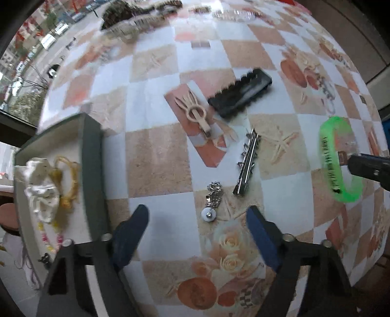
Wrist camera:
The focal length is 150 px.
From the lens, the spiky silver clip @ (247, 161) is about 12.9 cm away.
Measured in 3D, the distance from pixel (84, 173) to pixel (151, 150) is 6.7 cm.
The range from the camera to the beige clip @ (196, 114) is 14.0 cm.
